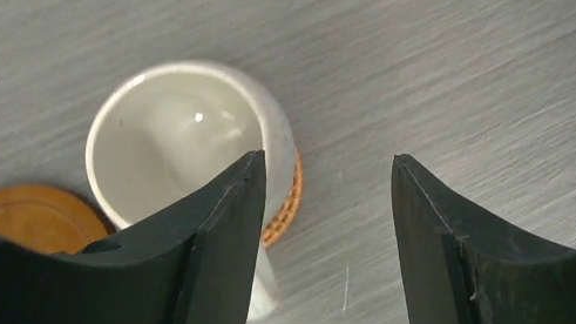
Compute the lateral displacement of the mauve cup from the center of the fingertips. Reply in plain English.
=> Looks like 9.1cm to the left.
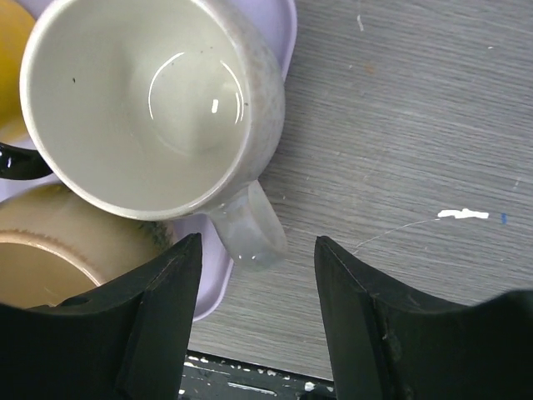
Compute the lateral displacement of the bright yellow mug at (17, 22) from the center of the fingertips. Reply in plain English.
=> Looks like 11.7cm to the left.
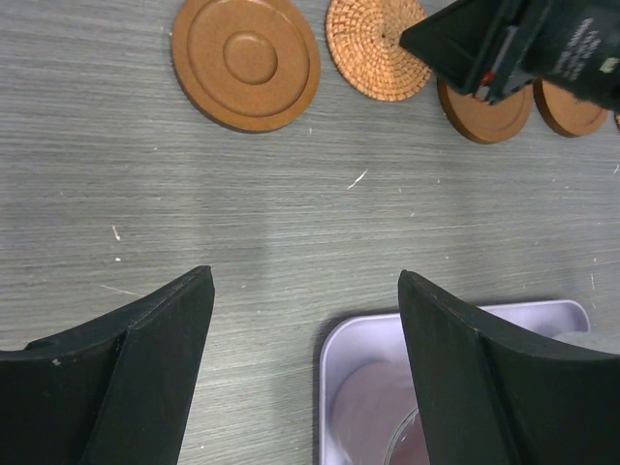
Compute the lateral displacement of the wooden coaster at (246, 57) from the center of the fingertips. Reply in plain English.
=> Looks like 4.6cm to the left.
